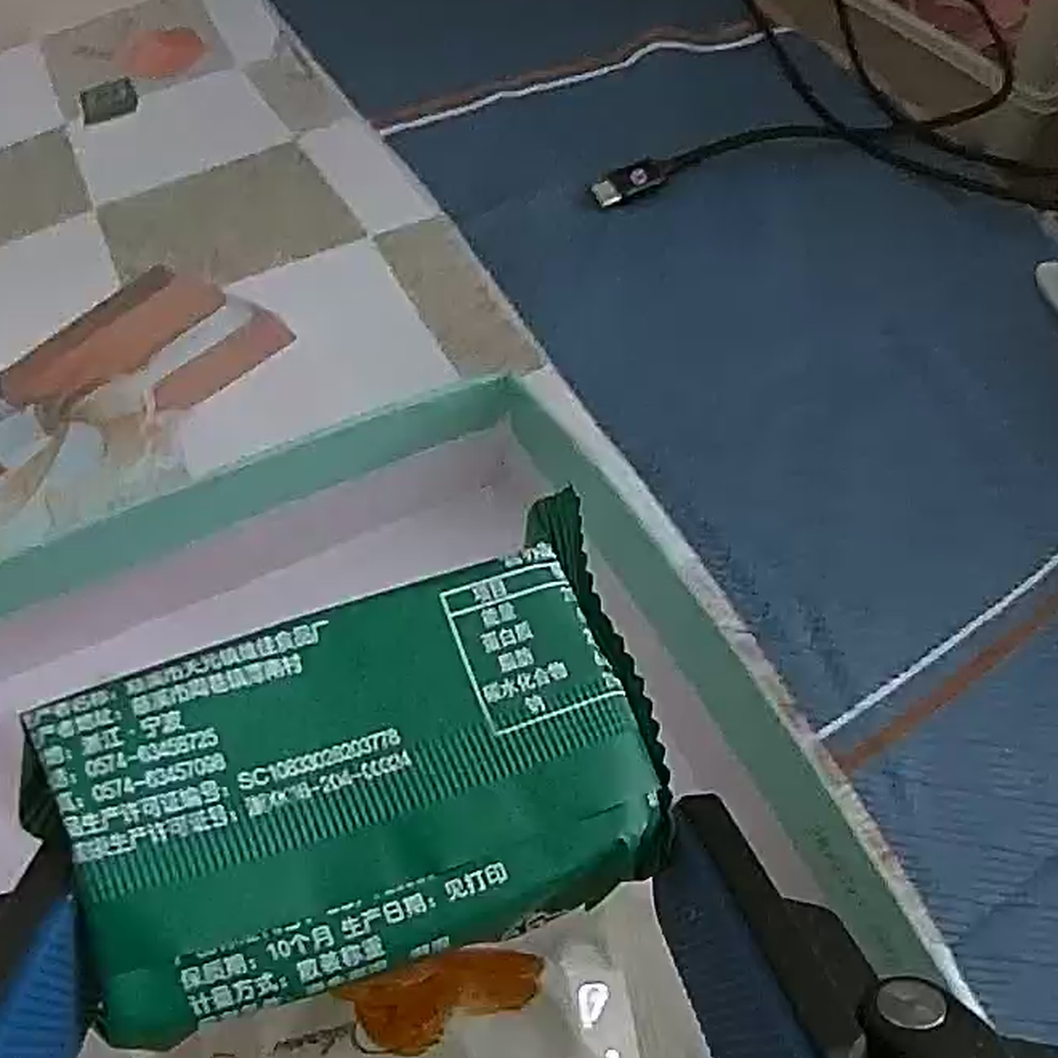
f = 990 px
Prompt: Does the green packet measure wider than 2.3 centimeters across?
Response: Yep

